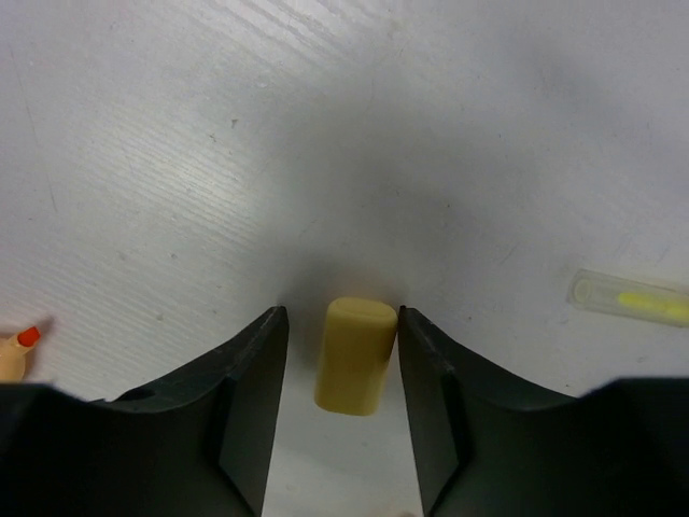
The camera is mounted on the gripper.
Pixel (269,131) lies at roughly 12.8 cm from the camera.
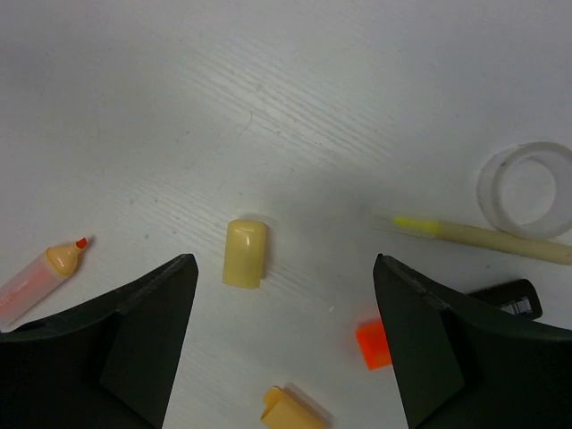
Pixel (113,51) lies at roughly 22.5 cm from the camera.
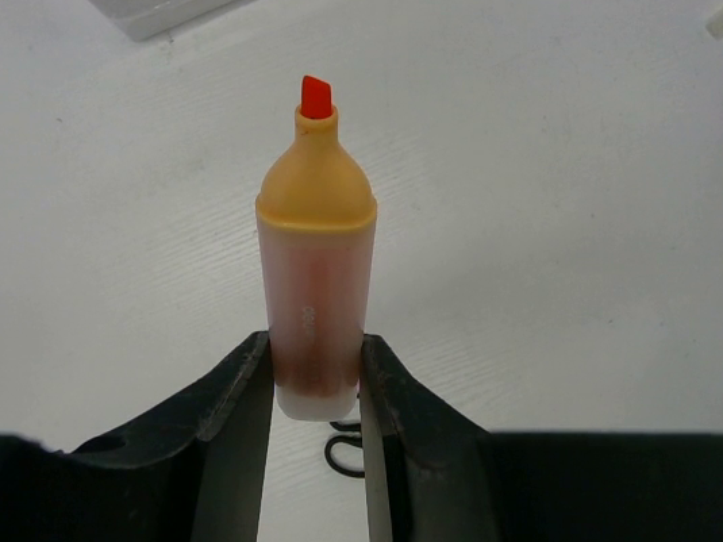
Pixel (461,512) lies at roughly 4.1 cm from the camera.
